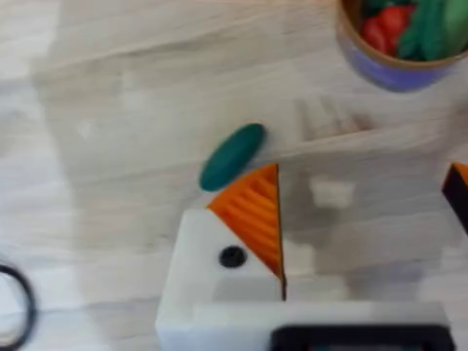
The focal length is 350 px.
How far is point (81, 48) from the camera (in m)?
0.451
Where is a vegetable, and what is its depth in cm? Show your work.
Pixel: (232, 155)
Edges: (204, 190), (259, 124)
Size in the image = √((259 − 204)² + (190 − 124)²) = 86 px
Actual size ≈ 9.0 cm
Depth = focal length × actual size / size in the image = 350 × 9.0 / 86 = 36.6 cm
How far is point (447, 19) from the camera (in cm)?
30.2
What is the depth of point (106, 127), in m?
0.431
